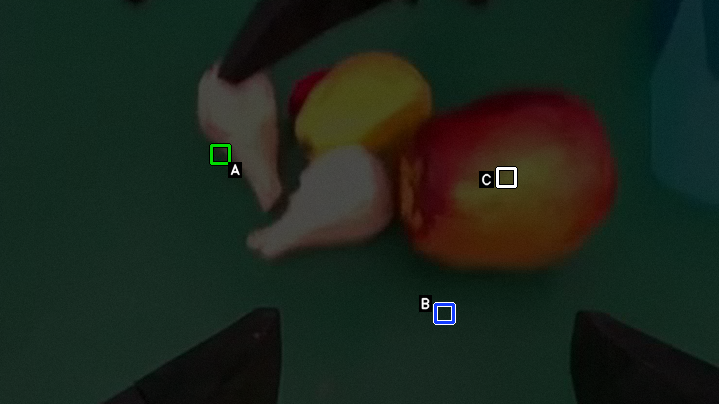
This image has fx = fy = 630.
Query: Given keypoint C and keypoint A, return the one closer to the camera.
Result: keypoint C
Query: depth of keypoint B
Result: 0.262 m
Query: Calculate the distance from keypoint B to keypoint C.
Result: 0.065 m
